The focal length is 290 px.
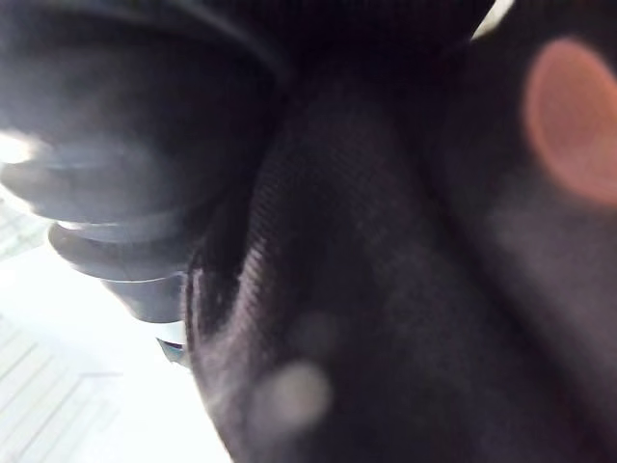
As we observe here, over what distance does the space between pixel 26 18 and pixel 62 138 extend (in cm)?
2.7

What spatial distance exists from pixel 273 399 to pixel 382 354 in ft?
0.091

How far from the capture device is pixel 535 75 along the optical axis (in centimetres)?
6.1

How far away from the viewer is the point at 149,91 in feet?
0.187

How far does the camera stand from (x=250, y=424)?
0.225ft

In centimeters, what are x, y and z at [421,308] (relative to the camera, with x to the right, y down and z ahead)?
(2.7, 1.5, 6.6)

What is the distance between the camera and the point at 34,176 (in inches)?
3.41

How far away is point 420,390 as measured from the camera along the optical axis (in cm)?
5.4

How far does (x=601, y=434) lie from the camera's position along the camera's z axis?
1.93 inches

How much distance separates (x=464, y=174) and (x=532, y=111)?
0.020 metres

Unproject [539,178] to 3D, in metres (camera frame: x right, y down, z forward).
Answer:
(0.049, -0.013, 0.059)

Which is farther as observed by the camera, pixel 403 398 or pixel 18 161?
pixel 18 161

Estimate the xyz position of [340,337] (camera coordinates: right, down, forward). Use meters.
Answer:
(0.010, 0.022, 0.069)

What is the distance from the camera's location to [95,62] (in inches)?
2.04

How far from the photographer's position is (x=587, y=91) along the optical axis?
54 millimetres

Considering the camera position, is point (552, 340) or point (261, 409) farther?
point (261, 409)

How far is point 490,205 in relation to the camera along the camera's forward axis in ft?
0.202

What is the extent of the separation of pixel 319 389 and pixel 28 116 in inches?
3.76

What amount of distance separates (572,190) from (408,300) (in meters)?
0.039
